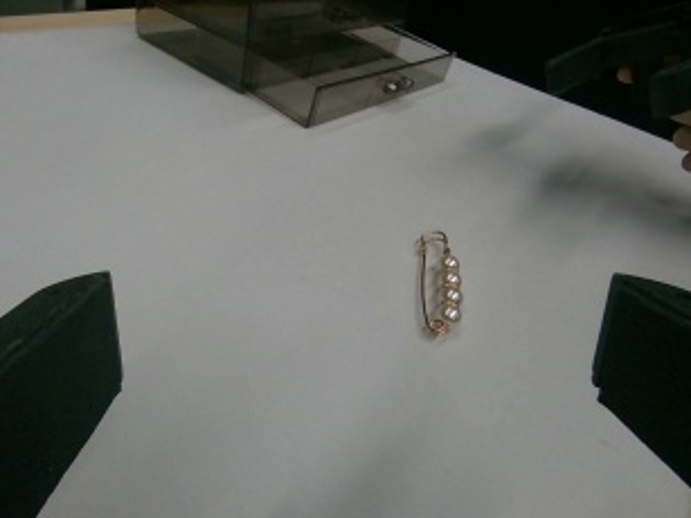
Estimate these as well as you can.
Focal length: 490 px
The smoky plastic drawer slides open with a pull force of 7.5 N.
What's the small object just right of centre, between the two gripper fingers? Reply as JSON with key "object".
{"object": "pearl safety pin brooch"}

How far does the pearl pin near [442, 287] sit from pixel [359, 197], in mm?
Approximately 86mm.

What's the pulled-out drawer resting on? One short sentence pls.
The drawer unit is on a white tabletop.

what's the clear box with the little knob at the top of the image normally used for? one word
Storage

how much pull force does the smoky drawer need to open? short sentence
It needs a pull force of 7.5 N.

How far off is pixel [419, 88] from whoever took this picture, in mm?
Approximately 472mm.

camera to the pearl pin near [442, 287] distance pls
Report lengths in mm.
Approximately 248mm.

